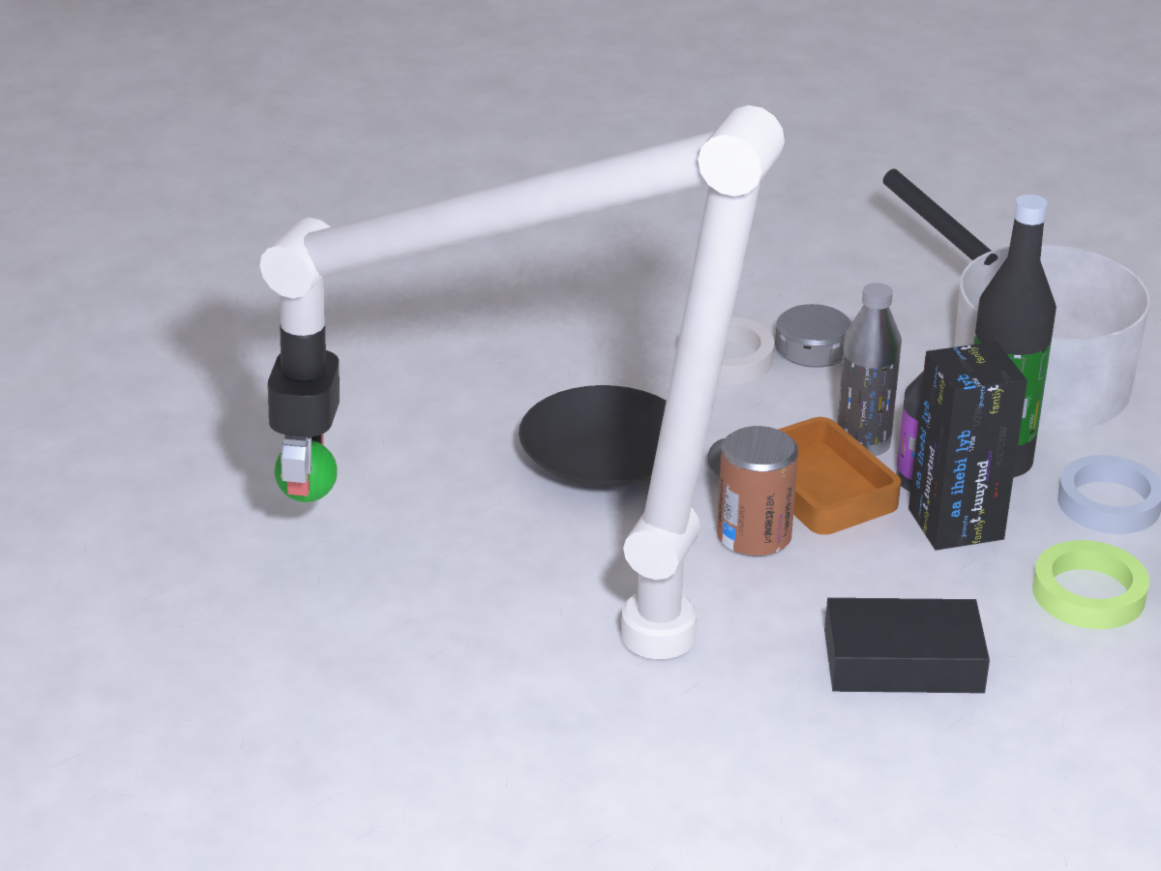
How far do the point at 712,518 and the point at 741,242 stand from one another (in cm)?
49.4

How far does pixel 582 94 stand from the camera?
3.06m

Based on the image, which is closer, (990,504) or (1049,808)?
(1049,808)

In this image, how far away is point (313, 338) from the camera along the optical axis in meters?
2.08

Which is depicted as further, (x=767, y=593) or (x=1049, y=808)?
(x=767, y=593)

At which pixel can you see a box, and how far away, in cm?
(967, 444), 216.6 cm

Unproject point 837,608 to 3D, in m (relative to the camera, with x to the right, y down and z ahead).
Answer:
(0.236, 0.159, 2.092)

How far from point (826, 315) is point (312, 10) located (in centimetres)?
110.7

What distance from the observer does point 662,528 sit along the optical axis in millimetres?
2019

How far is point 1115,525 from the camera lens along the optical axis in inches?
88.70

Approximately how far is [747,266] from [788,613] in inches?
25.56

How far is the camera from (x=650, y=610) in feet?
6.81

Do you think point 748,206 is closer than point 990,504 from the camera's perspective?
Yes

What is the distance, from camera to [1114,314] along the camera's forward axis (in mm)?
2496

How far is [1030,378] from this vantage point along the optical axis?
226.9 centimetres

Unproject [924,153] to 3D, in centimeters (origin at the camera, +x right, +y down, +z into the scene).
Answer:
(44.3, -36.3, 292.9)

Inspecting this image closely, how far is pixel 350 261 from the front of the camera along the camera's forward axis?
2.00 meters

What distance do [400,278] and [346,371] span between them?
20.6cm
